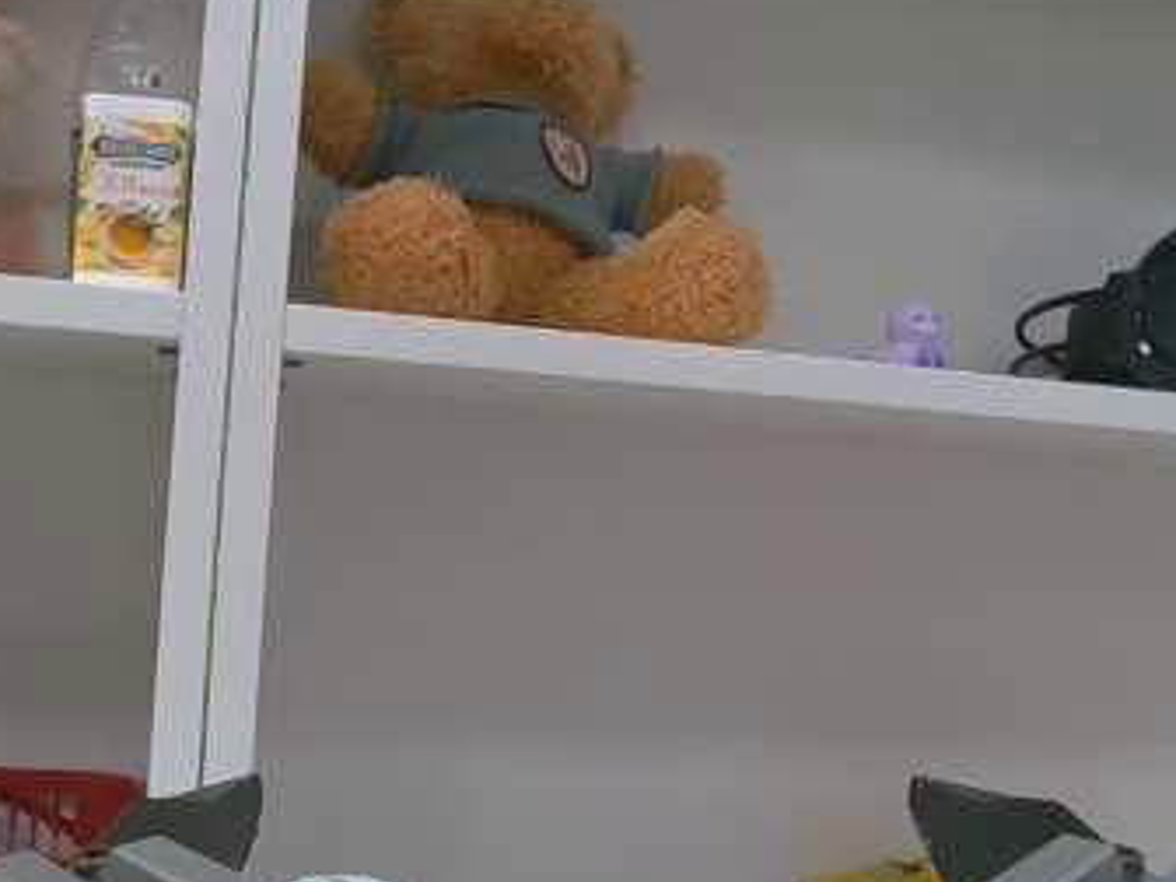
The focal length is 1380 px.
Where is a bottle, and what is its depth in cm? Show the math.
Pixel: (131, 138)
Opposite edges: (79, 106), (191, 109)
Size in the image = sqrt((191 - 79)^2 + (109 - 106)^2) = 112 px
Physical size ≈ 4.3 cm
Distance from the camera = focal length * physical size / size in the image = 1380 * 4.3 / 112 = 53.0 cm
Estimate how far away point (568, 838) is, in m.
0.799
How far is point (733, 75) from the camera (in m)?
0.812
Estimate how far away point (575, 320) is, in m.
0.626
